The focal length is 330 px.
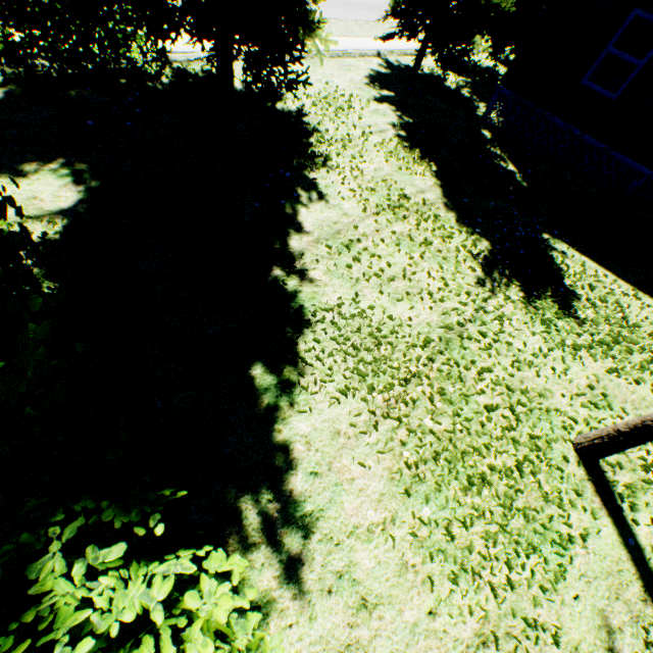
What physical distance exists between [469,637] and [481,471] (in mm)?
1493

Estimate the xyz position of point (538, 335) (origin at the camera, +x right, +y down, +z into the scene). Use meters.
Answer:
(3.60, 0.15, 5.56)

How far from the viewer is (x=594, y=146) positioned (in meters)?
9.66

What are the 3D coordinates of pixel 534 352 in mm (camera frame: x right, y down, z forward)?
(3291, 412, 5176)

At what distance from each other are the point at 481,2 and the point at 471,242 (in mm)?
9888

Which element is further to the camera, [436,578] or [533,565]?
[533,565]

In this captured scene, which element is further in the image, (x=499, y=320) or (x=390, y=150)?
(x=390, y=150)

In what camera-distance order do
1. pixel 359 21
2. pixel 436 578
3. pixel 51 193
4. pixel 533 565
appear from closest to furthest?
pixel 436 578, pixel 533 565, pixel 51 193, pixel 359 21

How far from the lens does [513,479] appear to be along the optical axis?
3904 mm

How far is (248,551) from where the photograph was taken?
2.91 metres

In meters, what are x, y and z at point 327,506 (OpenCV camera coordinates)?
(0.01, 1.81, 3.27)

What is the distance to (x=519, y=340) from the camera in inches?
211

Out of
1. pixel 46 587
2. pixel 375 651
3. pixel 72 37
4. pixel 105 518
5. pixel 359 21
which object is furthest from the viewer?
pixel 359 21

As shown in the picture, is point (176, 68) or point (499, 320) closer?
point (499, 320)

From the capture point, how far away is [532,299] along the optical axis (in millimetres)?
6008

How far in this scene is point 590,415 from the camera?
474 centimetres

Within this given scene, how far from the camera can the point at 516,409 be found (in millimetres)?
4539

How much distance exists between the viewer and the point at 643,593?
3.53 m

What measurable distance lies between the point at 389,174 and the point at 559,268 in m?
4.19

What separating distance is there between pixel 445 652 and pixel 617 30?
13.3 m

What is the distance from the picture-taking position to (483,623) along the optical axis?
3.03 metres

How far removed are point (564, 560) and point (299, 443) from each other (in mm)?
3133

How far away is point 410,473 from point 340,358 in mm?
1589
